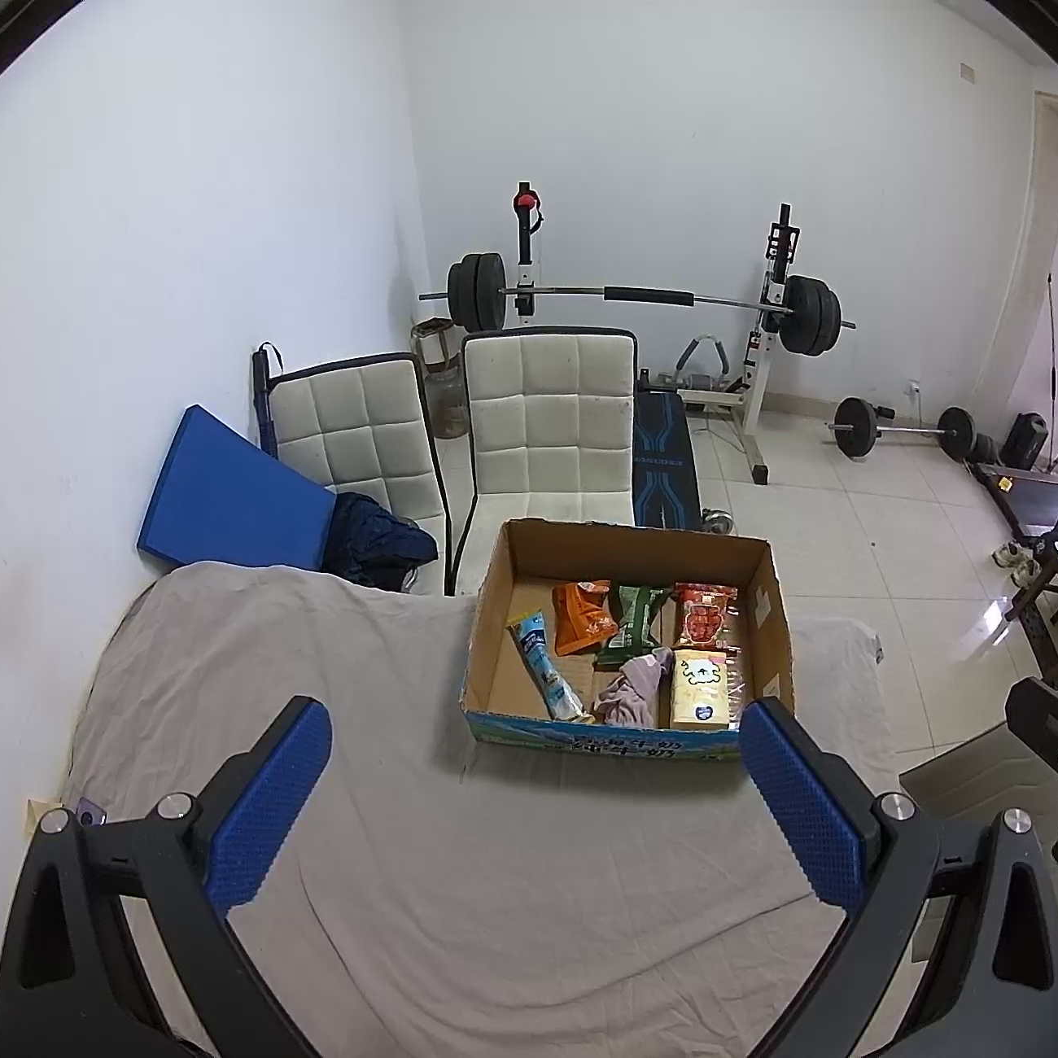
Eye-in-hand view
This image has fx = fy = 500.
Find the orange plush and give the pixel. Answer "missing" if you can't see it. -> missing
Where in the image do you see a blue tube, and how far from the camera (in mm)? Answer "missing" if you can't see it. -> 544,666, 564 millimeters
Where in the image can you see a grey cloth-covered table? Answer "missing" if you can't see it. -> 383,815
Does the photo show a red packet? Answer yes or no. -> yes
